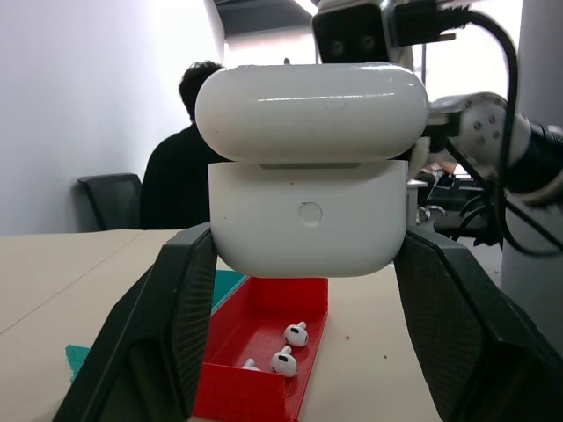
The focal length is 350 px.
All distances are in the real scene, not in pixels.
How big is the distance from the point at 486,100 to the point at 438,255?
9.59 inches

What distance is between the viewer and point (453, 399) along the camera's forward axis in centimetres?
6.5

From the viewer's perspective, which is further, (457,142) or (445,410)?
(457,142)

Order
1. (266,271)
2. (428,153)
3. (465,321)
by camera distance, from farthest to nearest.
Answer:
(428,153)
(266,271)
(465,321)

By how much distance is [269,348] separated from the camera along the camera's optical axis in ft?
0.980

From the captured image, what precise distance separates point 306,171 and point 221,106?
0.025 m

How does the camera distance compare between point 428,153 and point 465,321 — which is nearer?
point 465,321

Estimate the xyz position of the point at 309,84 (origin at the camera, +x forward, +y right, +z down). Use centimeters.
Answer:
(7.3, 0.6, -2.7)

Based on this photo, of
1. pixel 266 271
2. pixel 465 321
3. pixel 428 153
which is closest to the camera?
pixel 465 321

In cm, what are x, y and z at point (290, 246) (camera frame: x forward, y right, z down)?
(8.6, 0.2, 0.8)

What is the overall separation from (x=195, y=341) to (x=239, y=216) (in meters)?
0.031

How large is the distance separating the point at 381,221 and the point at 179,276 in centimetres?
4.8

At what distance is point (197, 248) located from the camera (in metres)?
0.080

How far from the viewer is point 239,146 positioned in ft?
0.255

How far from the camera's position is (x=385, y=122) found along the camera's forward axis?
2.88 inches

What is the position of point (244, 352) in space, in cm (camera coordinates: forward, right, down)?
(29.1, -3.2, 11.8)

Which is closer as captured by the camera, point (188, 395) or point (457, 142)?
point (188, 395)

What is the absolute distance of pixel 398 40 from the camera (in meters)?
0.181

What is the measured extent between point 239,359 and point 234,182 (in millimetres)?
233

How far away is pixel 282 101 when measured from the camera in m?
0.072

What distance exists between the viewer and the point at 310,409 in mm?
241

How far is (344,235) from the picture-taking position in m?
0.084
